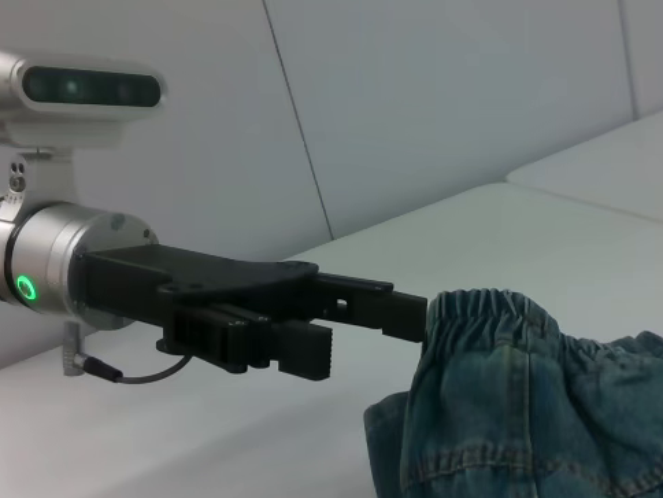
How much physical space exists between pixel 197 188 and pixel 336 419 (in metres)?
0.363

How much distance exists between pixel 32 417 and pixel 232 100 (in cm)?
34.1

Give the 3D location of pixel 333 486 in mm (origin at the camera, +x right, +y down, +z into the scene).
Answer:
(1, 132, 461)

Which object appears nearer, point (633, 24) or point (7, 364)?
point (7, 364)

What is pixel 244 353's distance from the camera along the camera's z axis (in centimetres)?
32.4

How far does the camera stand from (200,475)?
510 millimetres

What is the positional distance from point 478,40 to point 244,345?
0.640 m

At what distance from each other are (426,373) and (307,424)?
0.189 m

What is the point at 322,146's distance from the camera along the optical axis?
851 mm

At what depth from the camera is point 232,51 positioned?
794 millimetres

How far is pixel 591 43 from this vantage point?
3.028ft

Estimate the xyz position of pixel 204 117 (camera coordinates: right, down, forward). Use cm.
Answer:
(-12.1, -12.6, 80.2)

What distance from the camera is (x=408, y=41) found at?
33.51 inches

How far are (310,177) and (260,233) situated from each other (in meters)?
0.077

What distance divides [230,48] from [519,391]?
54.2 centimetres

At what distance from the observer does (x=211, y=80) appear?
2.606 feet

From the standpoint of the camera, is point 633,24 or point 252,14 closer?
point 252,14

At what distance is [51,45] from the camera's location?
73.7cm

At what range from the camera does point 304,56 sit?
81.9 cm

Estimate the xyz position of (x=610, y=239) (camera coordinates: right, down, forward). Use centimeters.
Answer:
(22.9, -0.8, 67.6)
